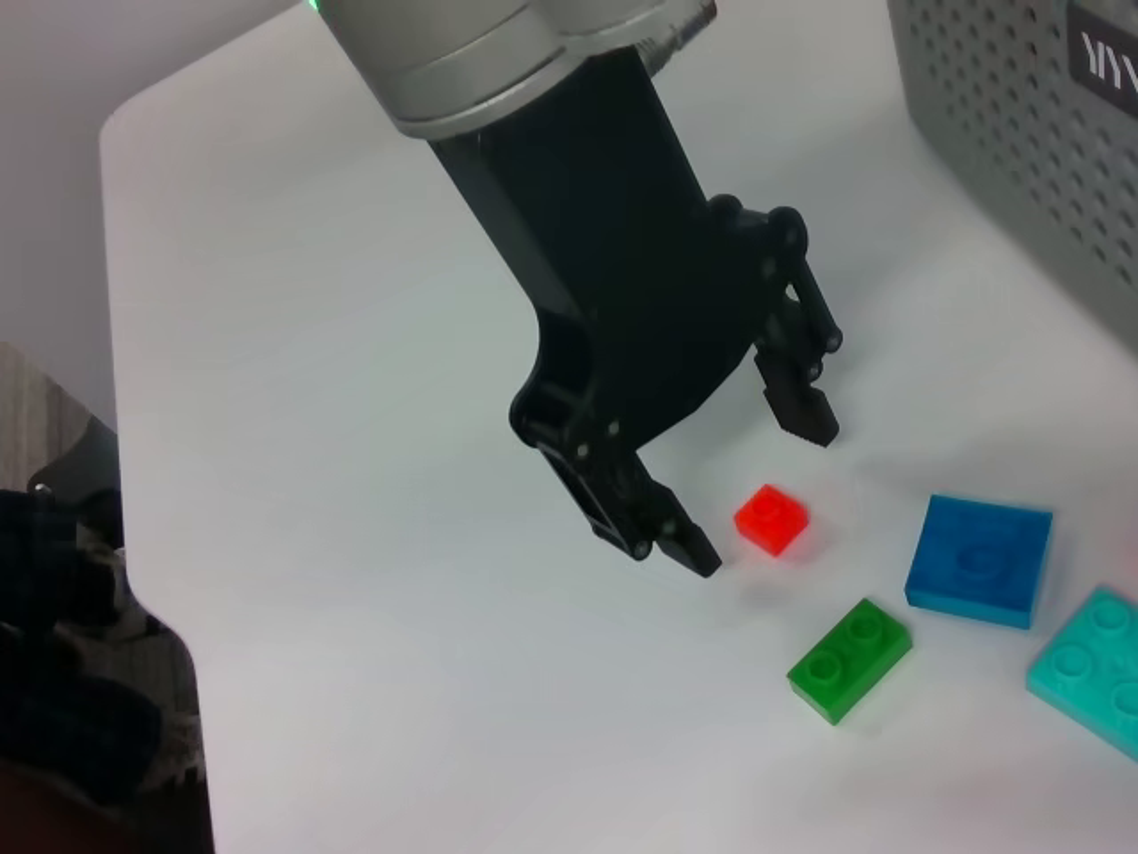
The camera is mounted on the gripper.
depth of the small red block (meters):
0.32
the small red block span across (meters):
0.02
